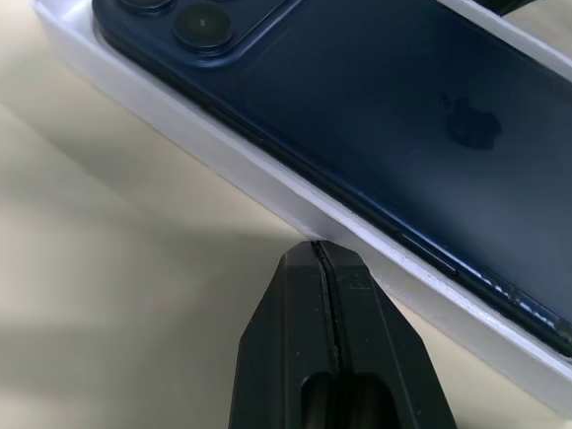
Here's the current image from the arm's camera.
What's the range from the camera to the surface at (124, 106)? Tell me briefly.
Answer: Somewhere near 0.107 m.
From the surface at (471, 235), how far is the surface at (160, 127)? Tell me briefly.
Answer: Around 0.082 m, point to point.
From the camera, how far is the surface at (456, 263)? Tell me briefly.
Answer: About 0.086 m.
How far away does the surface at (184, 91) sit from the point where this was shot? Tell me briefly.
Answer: Its depth is about 0.090 m.
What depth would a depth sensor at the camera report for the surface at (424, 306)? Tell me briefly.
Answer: I'd say 0.093 m.
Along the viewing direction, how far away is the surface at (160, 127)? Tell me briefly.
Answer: Somewhere near 0.104 m.
